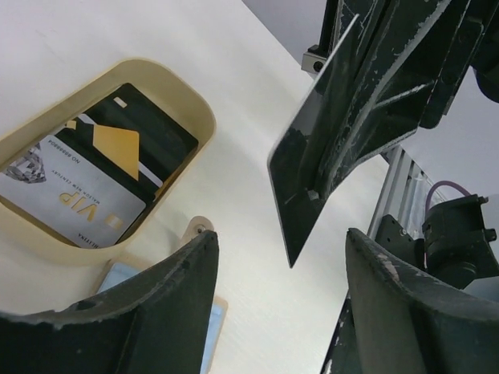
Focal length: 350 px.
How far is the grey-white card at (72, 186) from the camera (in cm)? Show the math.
Physical size ≈ 5.4 cm
Edge pixels: (46, 224), (90, 163)
Size in pixels = √((90 - 46)² + (224 - 163)²) = 75 px
Distance from the camera = focal length × physical size / size in pixels = 350 × 5.4 / 75 = 25.2 cm
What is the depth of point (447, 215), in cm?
38.1
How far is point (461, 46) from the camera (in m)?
0.146
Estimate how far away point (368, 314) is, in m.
0.107
